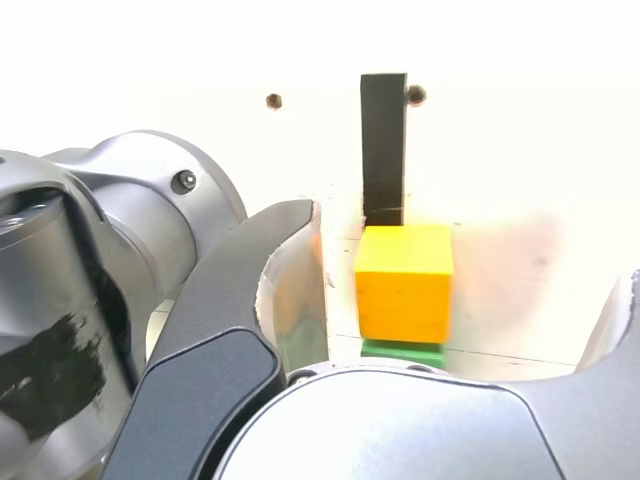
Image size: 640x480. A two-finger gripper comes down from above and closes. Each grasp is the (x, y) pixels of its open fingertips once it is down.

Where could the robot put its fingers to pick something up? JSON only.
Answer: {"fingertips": [[344, 267], [473, 272]]}

